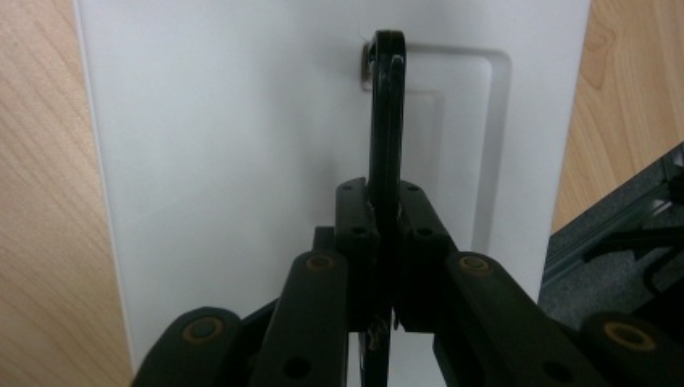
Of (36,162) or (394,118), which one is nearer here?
(394,118)

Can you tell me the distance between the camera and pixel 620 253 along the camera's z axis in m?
1.074

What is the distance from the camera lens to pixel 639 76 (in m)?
0.189

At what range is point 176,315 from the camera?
158 millimetres

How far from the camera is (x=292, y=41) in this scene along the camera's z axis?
141 millimetres

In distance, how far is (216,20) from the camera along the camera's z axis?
0.132m

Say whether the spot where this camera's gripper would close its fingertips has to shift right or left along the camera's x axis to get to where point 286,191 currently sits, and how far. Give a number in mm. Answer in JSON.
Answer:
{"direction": "left", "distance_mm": 33}

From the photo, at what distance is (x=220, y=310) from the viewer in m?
0.064

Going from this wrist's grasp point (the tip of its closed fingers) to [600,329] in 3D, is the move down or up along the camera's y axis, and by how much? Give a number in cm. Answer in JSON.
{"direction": "down", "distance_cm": 1.6}

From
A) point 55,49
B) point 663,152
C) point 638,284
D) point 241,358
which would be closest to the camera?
point 241,358

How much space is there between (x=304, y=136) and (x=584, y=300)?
126.6cm

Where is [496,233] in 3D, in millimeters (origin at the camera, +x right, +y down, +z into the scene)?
(85, 22, 192)

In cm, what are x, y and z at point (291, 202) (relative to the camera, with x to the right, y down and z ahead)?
(-2.3, 0.4, 15.8)

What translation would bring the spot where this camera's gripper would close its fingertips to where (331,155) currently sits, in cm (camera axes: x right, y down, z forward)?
(-1.3, -2.3, 4.5)

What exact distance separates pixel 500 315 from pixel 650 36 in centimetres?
21.2

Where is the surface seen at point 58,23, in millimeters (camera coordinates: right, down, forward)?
(-98, -59, 121)

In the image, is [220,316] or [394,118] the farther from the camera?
[394,118]

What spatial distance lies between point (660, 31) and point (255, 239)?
0.770 ft

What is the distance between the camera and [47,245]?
0.138 metres

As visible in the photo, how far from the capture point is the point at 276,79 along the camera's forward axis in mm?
143

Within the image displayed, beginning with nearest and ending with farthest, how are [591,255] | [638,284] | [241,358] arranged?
[241,358], [591,255], [638,284]

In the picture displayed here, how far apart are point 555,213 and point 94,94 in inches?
9.07

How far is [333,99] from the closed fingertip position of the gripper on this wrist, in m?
0.062

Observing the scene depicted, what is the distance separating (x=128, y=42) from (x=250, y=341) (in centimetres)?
12.0

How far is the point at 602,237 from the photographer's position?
103.7 cm

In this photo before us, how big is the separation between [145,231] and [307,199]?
0.069 metres

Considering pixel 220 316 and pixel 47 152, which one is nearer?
pixel 220 316
